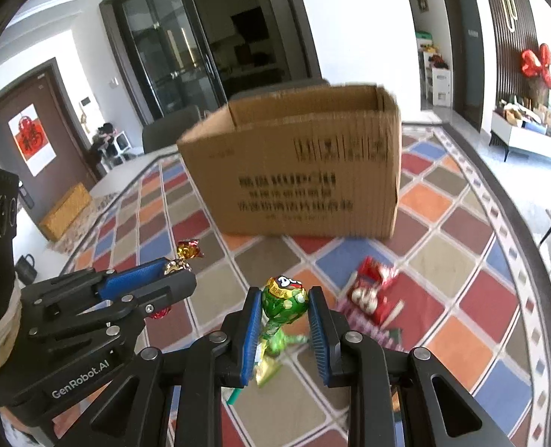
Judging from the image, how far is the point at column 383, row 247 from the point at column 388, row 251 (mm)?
8

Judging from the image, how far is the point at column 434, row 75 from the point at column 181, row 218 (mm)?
3576

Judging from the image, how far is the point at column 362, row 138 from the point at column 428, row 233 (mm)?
155

